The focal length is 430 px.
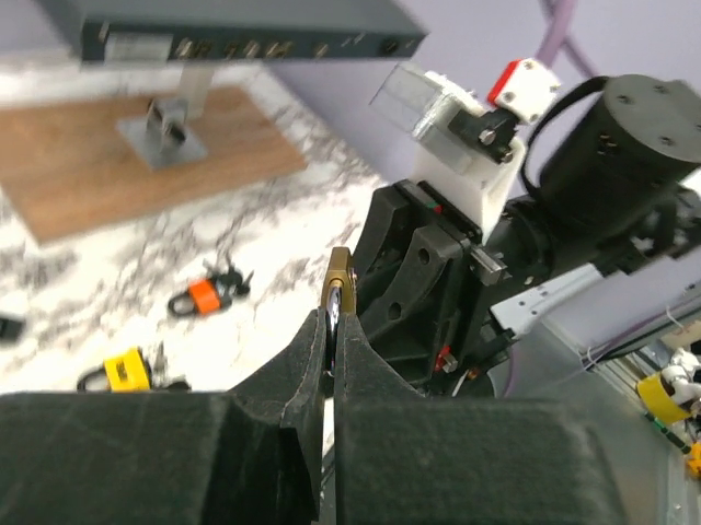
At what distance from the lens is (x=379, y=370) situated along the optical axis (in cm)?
9.2

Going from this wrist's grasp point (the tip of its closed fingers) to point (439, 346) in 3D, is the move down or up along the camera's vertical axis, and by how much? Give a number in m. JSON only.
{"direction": "down", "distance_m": 0.024}

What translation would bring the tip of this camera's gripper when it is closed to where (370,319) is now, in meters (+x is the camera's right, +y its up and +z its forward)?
(0.015, -0.008, 0.071)

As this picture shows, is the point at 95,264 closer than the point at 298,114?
Yes

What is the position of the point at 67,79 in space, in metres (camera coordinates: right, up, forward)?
(-0.439, 0.289, 0.650)

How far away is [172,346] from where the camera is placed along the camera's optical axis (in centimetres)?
50.2

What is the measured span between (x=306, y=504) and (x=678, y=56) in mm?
773

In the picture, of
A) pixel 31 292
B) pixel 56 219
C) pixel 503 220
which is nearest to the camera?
pixel 503 220

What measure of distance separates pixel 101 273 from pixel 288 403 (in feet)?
1.728

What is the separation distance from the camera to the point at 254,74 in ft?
2.920

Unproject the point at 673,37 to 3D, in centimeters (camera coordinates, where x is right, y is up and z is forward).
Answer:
(44.1, 31.8, 58.7)

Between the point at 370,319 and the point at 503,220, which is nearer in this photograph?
the point at 370,319

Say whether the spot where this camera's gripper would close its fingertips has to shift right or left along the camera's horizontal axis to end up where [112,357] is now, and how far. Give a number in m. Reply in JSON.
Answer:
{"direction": "left", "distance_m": 0.257}

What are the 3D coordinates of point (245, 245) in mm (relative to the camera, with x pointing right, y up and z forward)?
(-159, 33, 633)

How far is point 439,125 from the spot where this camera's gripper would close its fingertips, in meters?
0.088

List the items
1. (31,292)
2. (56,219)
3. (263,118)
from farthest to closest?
(263,118) → (56,219) → (31,292)

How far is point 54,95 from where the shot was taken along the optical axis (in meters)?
0.620

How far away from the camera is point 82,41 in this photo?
0.299 metres

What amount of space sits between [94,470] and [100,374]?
49.4cm

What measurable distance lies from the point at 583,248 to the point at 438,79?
0.144 m

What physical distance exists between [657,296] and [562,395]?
0.785 ft

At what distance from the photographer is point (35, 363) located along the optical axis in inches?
16.89

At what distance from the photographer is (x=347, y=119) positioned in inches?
35.85

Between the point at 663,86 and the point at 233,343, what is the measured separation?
48.6 cm

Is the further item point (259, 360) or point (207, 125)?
point (207, 125)

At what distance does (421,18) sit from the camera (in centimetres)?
74.0

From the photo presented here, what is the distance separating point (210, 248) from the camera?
0.602 m
